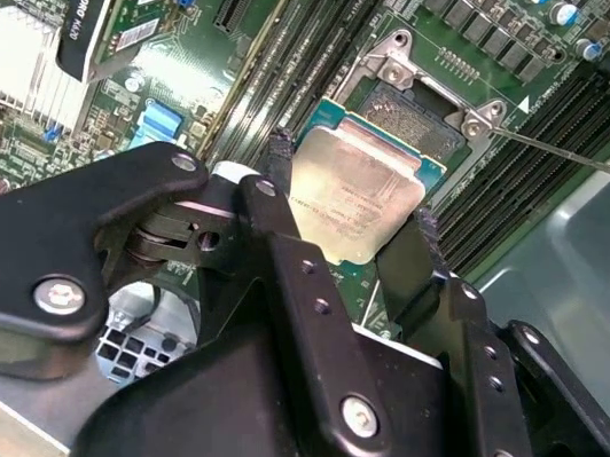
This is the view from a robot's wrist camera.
Prompt: Which is at a greater distance from the camera, point (318, 165) or point (450, 246)? Reply in plain English.
Response: Point (450, 246) lies farther out.

Prompt: Which is at a greater distance from the camera, point (513, 331) or point (334, 289)? Reply in plain English.
Response: Point (513, 331) lies farther out.

Prompt: Which is at a greater distance from the camera, point (493, 434) or point (16, 167)? Reply in plain English.
Response: Point (16, 167) lies farther out.

Prompt: Could you tell me how far apart point (318, 165) and point (10, 99) really are? Reply in plain English.
Response: roughly 169 mm

Prompt: Quick one: depth of point (10, 99)? Reply in plain English.
Response: Its depth is about 216 mm.

Prompt: Tell me how far it is between point (16, 167) and point (513, 331). Reply in plain English.
Response: 250 mm

Prompt: How far is point (493, 434) away from point (450, 246)? Reply in plain English.
Response: roughly 186 mm

